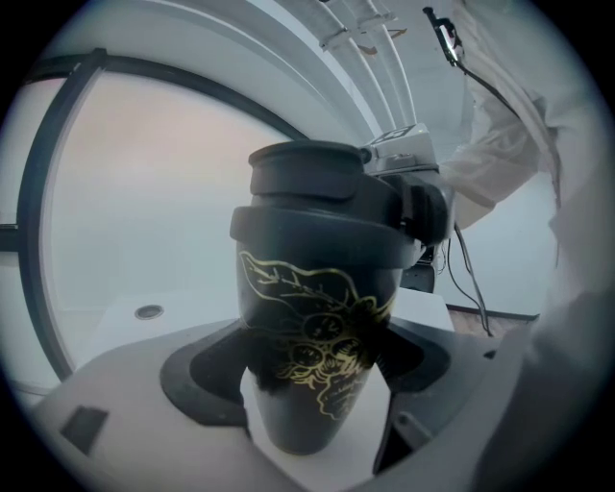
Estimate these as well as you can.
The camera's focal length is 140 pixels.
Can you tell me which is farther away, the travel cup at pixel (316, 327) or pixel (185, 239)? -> That's pixel (185, 239).
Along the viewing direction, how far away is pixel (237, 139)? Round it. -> Roughly 28 inches from the viewpoint.
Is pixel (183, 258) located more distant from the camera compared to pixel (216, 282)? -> no
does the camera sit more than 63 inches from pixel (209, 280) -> no
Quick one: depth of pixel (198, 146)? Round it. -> 22 inches, roughly.
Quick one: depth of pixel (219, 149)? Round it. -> 25 inches, roughly.
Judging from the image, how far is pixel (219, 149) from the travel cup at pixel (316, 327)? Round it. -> Roughly 38 inches in a straight line.
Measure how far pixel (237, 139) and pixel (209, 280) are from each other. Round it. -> Somewhere around 33 inches.
